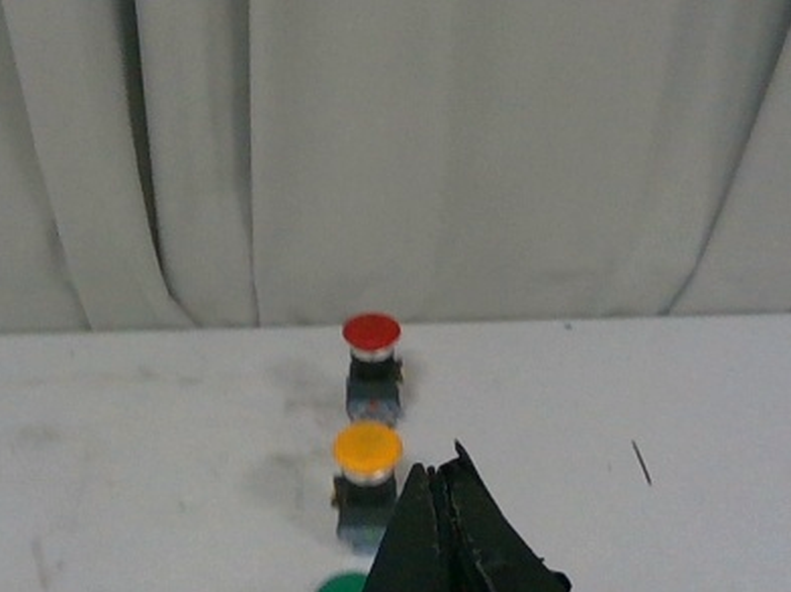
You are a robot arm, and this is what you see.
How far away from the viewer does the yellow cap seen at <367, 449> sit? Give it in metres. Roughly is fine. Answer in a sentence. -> From the lens, the yellow cap seen at <367, 449> is about 0.43 metres away.
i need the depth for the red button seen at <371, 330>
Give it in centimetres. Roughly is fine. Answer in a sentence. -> From the lens, the red button seen at <371, 330> is about 53 centimetres away.
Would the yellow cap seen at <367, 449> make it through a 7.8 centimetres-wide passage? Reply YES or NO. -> YES.
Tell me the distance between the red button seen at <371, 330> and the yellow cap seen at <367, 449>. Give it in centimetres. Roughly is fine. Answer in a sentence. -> The distance of the red button seen at <371, 330> from the yellow cap seen at <367, 449> is about 11 centimetres.
